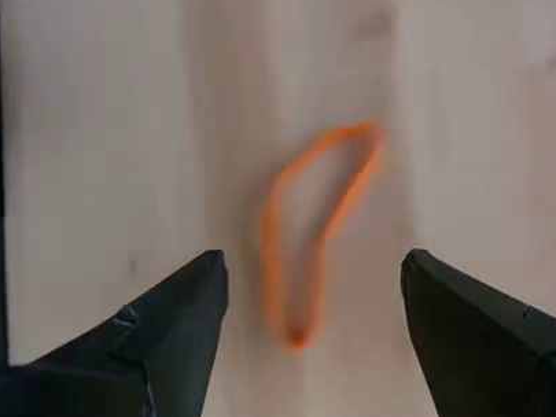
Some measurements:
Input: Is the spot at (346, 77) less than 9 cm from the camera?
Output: No
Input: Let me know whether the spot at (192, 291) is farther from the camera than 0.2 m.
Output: No
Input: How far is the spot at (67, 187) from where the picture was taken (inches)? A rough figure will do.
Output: Roughly 6 in
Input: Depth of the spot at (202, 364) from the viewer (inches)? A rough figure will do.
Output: Roughly 3 in
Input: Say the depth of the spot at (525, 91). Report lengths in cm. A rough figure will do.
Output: Roughly 16 cm
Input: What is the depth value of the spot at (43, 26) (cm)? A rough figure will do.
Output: Roughly 16 cm
